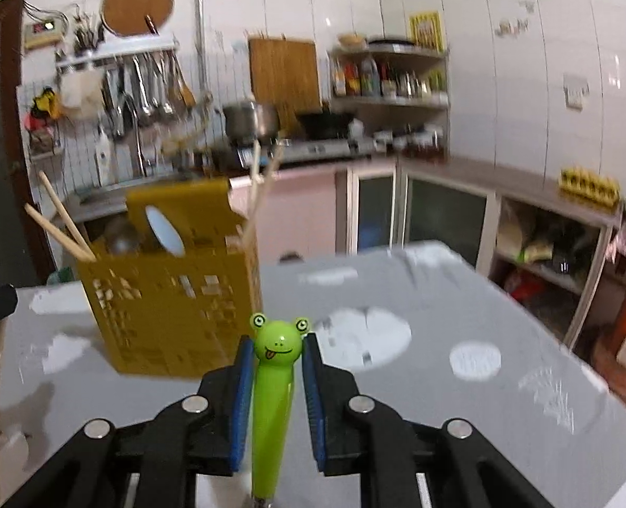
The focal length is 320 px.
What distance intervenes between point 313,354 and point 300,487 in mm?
146

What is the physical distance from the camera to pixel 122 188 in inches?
44.41

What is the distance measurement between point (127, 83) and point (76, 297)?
1.226 meters

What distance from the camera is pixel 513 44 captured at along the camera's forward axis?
1242mm

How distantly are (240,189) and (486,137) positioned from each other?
1447mm

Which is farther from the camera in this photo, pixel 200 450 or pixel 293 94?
pixel 293 94

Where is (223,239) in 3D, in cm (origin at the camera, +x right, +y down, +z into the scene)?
(-8.4, -1.4, 29.9)

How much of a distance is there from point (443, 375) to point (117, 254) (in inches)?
13.18

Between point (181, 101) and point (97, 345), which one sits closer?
point (97, 345)

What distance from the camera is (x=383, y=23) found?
1.889 m

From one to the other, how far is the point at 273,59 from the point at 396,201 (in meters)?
1.026

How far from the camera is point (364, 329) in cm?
34.2

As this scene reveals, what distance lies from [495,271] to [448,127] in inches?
39.16

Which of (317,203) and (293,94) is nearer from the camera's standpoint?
(317,203)

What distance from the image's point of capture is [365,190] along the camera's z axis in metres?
1.493

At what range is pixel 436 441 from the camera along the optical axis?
0.064 m

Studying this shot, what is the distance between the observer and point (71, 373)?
0.255 metres

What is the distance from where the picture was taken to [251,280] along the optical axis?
9.54 inches

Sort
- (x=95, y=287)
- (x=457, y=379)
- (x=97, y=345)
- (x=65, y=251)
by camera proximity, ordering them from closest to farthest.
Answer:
(x=95, y=287) < (x=457, y=379) < (x=97, y=345) < (x=65, y=251)

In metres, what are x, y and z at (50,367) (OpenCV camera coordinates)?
(-0.286, 0.127, 0.255)

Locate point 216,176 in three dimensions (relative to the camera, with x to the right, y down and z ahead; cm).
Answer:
(-36.2, -29.4, 116.6)

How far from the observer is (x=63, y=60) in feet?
2.976

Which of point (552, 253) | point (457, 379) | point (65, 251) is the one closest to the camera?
point (457, 379)
